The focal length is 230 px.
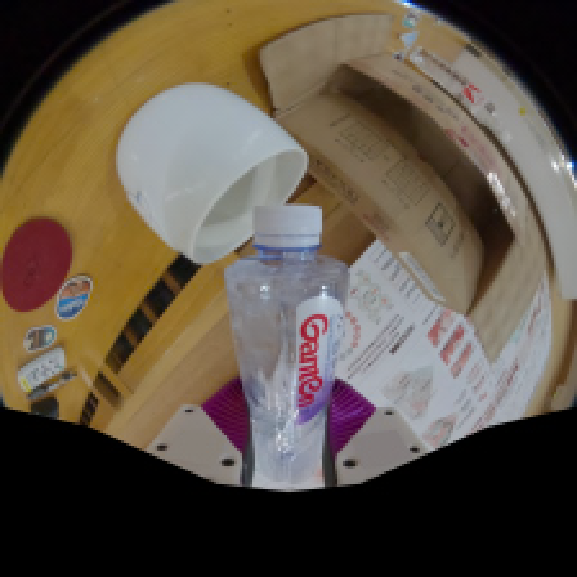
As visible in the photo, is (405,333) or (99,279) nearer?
(99,279)

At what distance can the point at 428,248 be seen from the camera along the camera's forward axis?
0.190 metres

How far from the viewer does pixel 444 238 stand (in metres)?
0.192

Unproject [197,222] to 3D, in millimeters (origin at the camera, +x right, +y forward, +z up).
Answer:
(-34, 77, 24)

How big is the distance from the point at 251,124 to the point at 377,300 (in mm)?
319

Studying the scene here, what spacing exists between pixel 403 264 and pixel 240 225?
0.709ft

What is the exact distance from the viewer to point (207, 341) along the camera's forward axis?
0.353m

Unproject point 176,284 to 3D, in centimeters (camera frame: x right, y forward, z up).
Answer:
(-19.6, 35.9, 0.5)

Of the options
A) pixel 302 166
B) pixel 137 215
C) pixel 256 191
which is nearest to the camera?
pixel 302 166

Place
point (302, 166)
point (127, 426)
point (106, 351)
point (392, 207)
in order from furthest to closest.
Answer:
point (127, 426)
point (106, 351)
point (392, 207)
point (302, 166)

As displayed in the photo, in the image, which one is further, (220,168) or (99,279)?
(99,279)

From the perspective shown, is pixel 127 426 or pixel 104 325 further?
pixel 127 426

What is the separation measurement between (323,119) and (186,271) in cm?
31.3

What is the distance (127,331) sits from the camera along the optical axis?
14.42 inches

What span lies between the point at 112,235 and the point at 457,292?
1.123 ft

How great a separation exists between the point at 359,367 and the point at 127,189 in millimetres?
370

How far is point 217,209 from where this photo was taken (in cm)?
14.0

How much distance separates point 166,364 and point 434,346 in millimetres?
497

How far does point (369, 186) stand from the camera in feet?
0.620

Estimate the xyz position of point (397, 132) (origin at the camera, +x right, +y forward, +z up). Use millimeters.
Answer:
(131, 196, 185)

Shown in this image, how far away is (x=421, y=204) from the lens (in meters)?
0.192

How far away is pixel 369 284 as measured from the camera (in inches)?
13.29

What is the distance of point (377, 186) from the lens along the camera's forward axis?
19.0 cm
